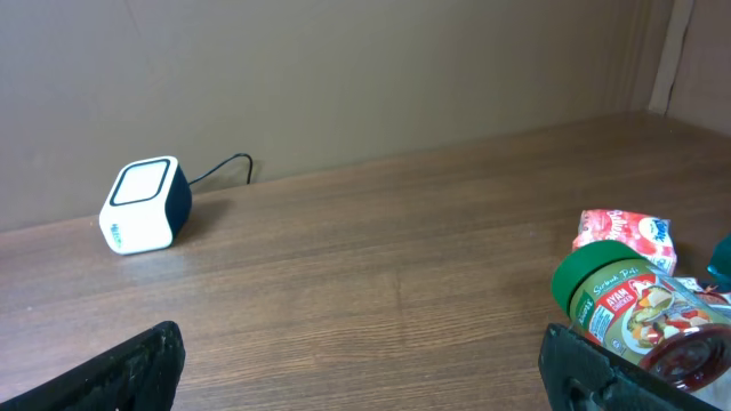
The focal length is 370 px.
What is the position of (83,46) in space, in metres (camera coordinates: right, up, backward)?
(-0.392, 0.224, -0.518)

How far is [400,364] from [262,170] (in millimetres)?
437

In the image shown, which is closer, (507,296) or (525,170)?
(507,296)

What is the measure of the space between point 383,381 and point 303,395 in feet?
0.198

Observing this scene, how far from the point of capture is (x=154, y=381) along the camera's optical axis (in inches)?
3.24

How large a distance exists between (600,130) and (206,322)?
0.609 m

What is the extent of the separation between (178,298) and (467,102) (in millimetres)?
495

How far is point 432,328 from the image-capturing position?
1.003ft

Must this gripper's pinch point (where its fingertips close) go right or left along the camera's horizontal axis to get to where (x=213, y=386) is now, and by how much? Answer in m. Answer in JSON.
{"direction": "left", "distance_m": 0.119}

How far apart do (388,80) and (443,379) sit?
17.35 inches

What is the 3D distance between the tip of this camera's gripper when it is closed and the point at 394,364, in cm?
20.9

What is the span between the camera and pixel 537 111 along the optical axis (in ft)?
2.000

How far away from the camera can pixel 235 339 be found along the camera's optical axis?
0.332m

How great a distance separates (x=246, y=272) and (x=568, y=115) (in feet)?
1.846

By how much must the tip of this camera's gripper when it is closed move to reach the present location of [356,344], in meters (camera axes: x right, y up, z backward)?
(-0.004, -0.080, -0.211)

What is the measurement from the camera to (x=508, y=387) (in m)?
0.251

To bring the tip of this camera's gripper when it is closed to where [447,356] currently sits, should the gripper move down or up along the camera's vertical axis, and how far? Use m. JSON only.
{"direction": "down", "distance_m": 0.081}

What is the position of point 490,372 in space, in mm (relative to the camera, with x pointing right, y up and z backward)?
(92, -120, -263)

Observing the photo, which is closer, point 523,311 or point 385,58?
point 523,311

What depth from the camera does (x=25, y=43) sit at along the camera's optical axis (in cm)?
51.1

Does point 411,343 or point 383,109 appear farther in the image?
point 383,109

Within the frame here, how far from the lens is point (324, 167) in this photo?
632mm

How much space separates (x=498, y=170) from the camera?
51.6 centimetres

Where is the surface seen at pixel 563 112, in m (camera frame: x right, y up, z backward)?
(0.336, 0.153, -0.613)

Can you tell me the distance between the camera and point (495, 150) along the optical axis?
577mm
